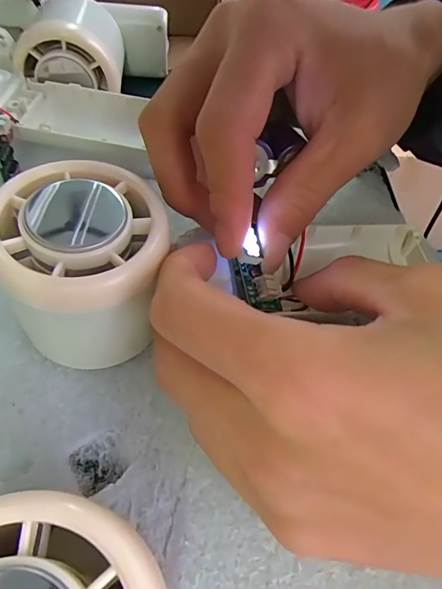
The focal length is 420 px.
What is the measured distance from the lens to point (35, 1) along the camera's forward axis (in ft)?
0.785

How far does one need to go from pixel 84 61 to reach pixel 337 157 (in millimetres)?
162

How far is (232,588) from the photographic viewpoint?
11.9 centimetres

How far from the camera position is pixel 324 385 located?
88 mm

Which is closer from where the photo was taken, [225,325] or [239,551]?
[225,325]

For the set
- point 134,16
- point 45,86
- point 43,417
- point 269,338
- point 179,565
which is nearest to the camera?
point 269,338

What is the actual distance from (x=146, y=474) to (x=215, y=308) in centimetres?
6.9

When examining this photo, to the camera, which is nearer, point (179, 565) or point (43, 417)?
point (179, 565)

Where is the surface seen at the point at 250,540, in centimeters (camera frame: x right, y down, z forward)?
(0.9, 7.5, 12.6)

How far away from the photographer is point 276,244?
14.6 cm

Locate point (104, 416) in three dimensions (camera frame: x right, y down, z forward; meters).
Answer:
(-0.041, 0.043, 0.147)

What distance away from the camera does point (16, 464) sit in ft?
0.444

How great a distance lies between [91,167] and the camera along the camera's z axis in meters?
0.141

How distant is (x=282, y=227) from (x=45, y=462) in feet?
0.369

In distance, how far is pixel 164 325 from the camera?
105mm

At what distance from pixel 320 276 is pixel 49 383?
0.343 feet

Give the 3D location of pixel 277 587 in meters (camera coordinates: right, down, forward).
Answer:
(0.016, 0.085, 0.120)

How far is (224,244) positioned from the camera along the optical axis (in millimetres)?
139

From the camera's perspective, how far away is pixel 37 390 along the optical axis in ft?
0.494

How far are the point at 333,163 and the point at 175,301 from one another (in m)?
0.076

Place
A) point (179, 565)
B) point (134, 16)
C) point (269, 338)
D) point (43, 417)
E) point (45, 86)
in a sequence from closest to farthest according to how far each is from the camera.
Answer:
point (269, 338), point (179, 565), point (43, 417), point (45, 86), point (134, 16)

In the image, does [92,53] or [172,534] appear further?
[92,53]

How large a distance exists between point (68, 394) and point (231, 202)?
3.53 inches
